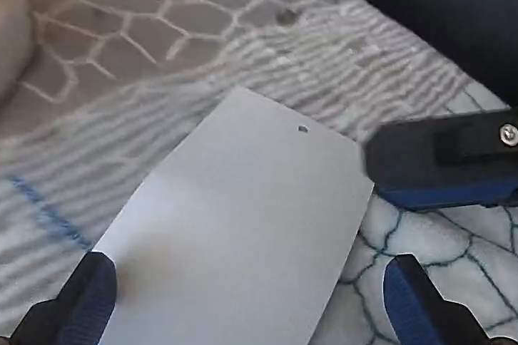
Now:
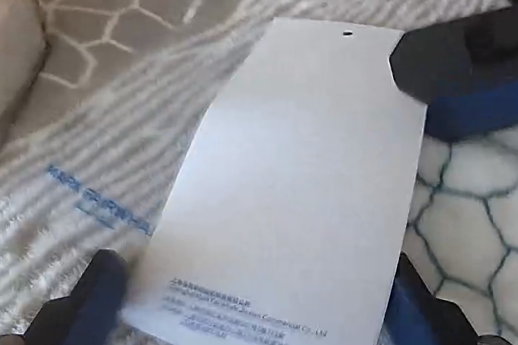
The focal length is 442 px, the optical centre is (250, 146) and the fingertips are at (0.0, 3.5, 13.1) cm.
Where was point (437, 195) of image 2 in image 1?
[379, 257]
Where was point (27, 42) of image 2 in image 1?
[16, 49]
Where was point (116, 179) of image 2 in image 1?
[79, 196]
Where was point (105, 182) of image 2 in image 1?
[67, 196]
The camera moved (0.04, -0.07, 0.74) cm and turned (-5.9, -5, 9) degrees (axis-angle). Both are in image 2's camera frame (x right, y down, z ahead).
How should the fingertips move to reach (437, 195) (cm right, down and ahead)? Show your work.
Match in image 1: (379, 257)
Lens distortion: too large to triangulate
Depth ≈ 13.7 cm
Right of the camera ≈ 6.2 cm
Down from the camera ≈ 1.6 cm
Offset = (right, down, depth) - fingertips = (6.2, 1.6, 13.7) - (0.0, 3.5, 13.1) = (6.2, -1.9, 0.6) cm
Between the fingers? no
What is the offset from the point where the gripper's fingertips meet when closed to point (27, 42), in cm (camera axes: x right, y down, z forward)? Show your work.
Match in image 1: (16, 49)
Lens distortion: too large to triangulate
Depth ≈ 14.6 cm
Right of the camera ≈ -8.3 cm
Down from the camera ≈ -3.9 cm
Offset = (right, down, depth) - fingertips = (-8.3, -3.9, 14.6) - (0.0, 3.5, 13.1) = (-8.3, -7.4, 1.5) cm
Between the fingers? no
